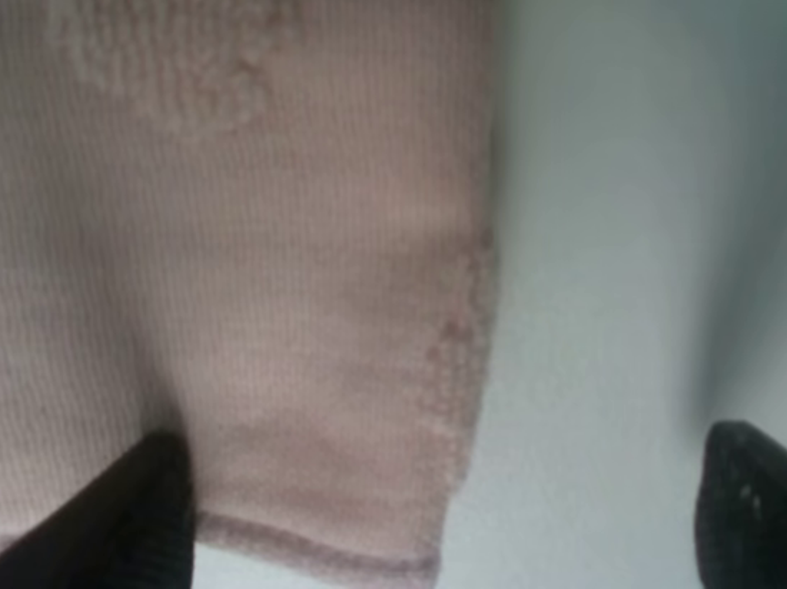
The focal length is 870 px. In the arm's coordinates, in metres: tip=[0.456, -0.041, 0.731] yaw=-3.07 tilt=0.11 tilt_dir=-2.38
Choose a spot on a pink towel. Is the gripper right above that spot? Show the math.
Pink towel: pixel (219, 106)
Where the gripper would land: (433, 461)
Error right in the picture ≈ -0.026 m
Error up in the picture ≈ 0.052 m
Picture right, in the arm's axes = (cos(yaw), sin(yaw)) = (cos(-3.07), sin(-3.07)) = (-0.997, -0.072)
Picture up, in the arm's axes = (-sin(yaw), cos(yaw)) = (0.072, -0.997)
Move = error right * picture right + error up * picture up = -0.026 * (-0.997, -0.072) + 0.052 * (0.072, -0.997) = (0.030, -0.050) m
Goal = tip + move = (0.456, -0.041) + (0.030, -0.050) = (0.486, -0.091) m
Distance to move = sqrt(0.030^2 + (-0.050)^2) = 0.058 m
Lined up (within 0.02 m)? 0.058 >= 0.02, so no
